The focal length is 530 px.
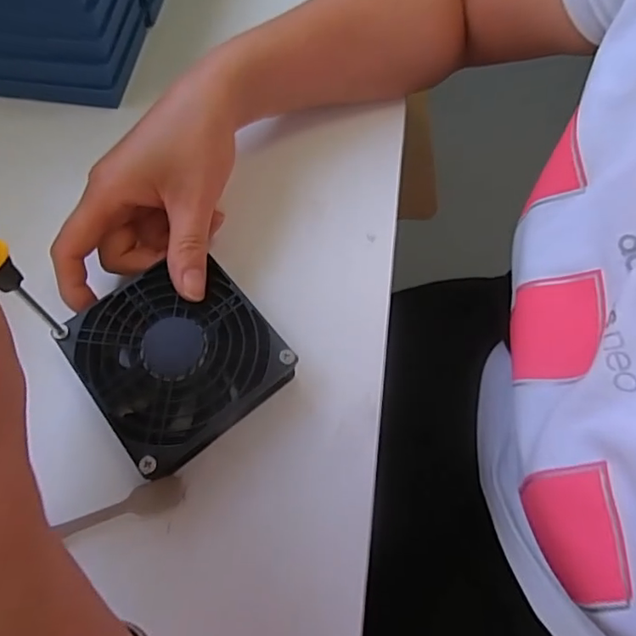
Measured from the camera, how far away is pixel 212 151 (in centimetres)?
27.2

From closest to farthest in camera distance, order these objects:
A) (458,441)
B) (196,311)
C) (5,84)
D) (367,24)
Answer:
1. (196,311)
2. (367,24)
3. (5,84)
4. (458,441)

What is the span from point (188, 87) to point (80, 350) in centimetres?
14.9

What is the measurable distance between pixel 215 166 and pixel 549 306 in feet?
0.62

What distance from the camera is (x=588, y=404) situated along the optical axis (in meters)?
0.25

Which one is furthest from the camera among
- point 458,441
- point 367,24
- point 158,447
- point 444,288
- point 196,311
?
point 444,288

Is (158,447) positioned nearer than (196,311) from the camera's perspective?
Yes

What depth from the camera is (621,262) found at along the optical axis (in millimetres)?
255

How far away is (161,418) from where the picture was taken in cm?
25.5

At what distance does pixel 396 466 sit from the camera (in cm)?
50.7

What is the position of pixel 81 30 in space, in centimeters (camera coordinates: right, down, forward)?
(-14.6, -17.7, 30.2)

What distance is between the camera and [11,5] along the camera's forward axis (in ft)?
0.94

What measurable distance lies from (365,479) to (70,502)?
0.481ft

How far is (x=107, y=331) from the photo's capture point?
0.877 feet

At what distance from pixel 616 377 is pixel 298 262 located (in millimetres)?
176

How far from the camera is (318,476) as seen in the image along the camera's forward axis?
11.00 inches

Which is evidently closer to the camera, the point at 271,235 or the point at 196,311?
the point at 196,311

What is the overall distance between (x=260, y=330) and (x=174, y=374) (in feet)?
0.16

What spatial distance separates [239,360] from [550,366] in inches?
6.09

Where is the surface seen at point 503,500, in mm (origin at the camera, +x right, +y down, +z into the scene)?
(133, 132, 414)

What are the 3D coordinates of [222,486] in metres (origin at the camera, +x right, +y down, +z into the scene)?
(-0.050, 0.083, 0.270)

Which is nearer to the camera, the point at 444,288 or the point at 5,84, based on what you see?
the point at 5,84

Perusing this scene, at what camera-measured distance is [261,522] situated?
0.27 metres
